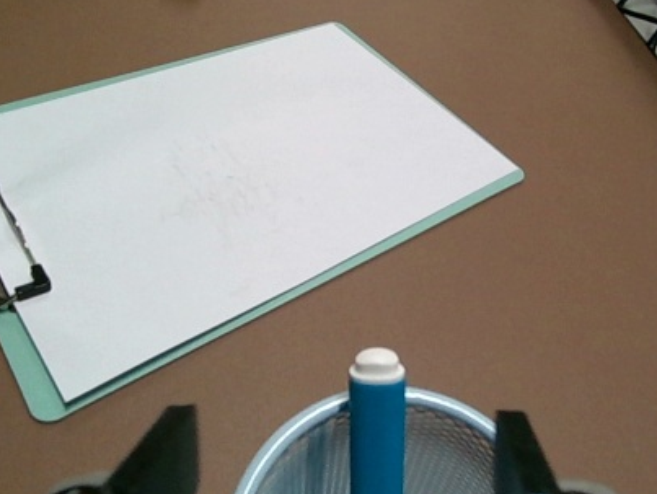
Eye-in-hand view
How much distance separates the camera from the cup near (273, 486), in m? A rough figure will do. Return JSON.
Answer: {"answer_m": 0.19}
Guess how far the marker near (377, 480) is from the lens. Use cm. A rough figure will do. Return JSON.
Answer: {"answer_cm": 17}
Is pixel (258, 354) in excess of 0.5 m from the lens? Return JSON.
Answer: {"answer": false}
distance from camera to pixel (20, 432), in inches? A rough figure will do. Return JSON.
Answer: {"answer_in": 11}
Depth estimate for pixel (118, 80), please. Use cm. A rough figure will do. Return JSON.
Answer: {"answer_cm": 44}
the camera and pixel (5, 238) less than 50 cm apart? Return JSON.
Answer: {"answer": true}
